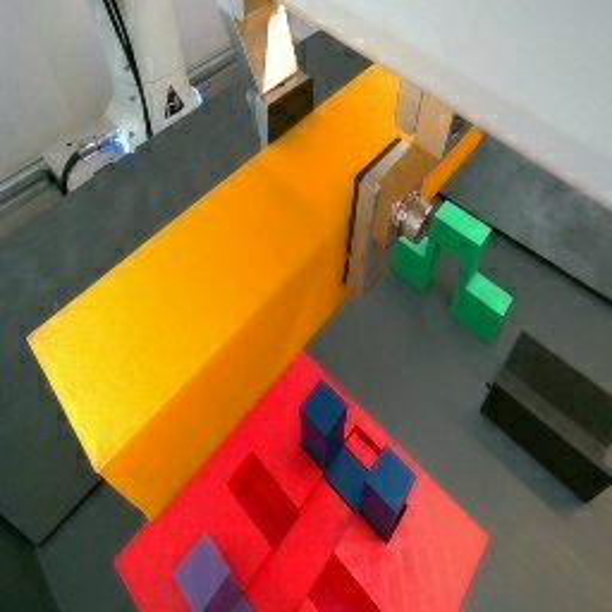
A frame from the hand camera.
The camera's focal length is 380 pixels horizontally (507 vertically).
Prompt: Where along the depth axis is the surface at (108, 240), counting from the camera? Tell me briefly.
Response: 41.1 cm, roughly.

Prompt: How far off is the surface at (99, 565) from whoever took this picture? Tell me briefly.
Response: The surface at (99, 565) sits about 36.5 cm away.

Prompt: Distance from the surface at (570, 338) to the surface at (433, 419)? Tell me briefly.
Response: About 21.5 cm.

